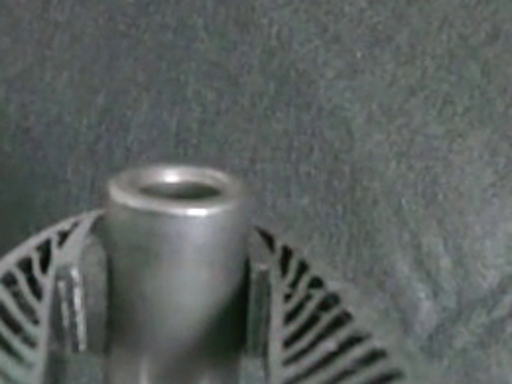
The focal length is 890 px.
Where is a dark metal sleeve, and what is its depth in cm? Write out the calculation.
Location: (178, 223)
Opposite edges: (109, 315), (245, 315)
Size in pixels = 245 - 109 = 136 px
Actual size ≈ 1.8 cm
Depth = focal length * actual size / size in pixels = 890 * 1.8 / 136 = 11.8 cm
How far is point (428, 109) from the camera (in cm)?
22.9
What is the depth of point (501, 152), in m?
0.22
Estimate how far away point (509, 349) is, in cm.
22.0
